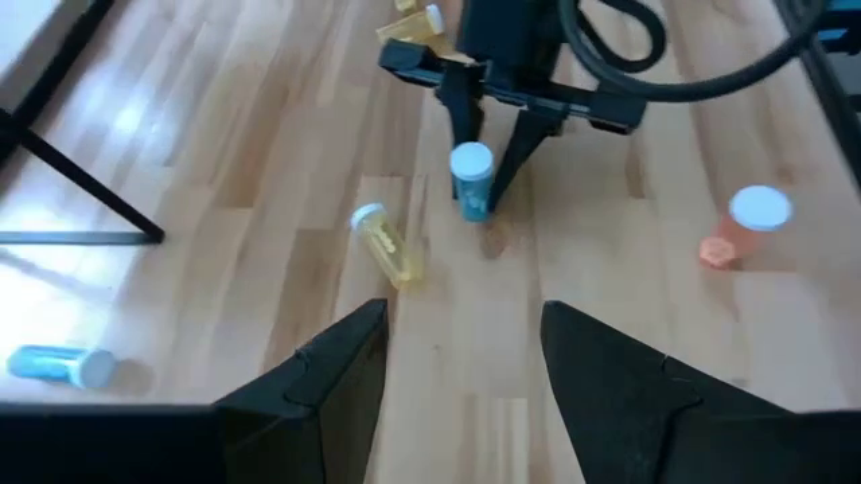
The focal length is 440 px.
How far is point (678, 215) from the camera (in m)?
0.30
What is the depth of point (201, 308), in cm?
31.3
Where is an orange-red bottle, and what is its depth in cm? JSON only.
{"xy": [760, 206], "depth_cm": 23.5}
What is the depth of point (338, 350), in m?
0.08
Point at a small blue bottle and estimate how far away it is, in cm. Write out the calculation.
Location: (471, 155)
Edge pixels: (455, 182), (491, 182)
Span in the image = 491 - 455 = 36 px
Real span ≈ 2.3 cm
Distance = focal length · real span / span in the image = 440 · 2.3 / 36 = 28.1 cm
